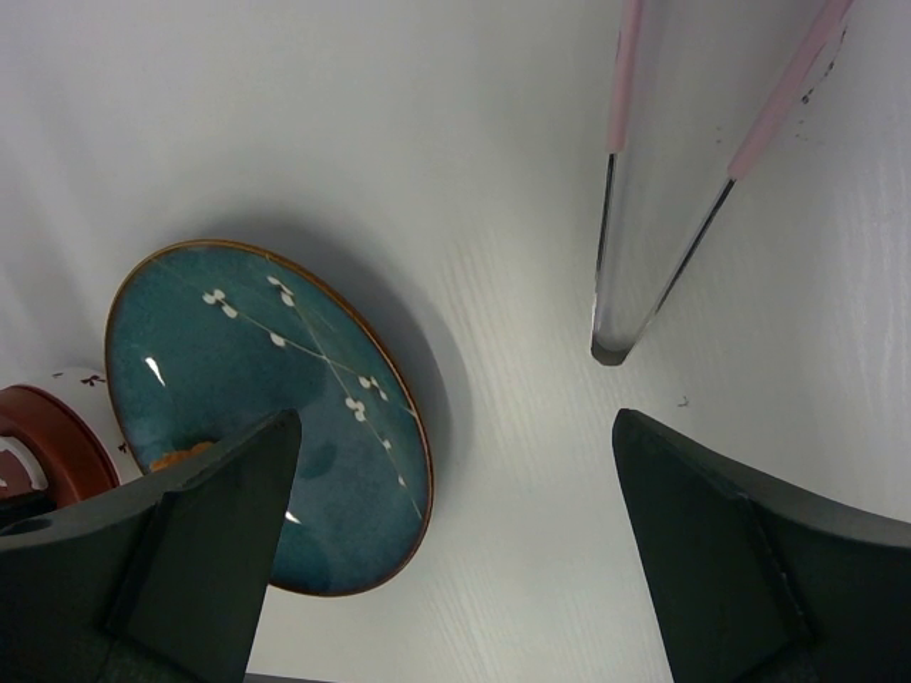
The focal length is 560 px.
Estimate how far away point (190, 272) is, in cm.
28.3
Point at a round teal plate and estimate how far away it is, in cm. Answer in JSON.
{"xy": [225, 335], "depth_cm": 30.6}
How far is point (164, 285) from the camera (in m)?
0.293
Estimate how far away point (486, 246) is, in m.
0.242
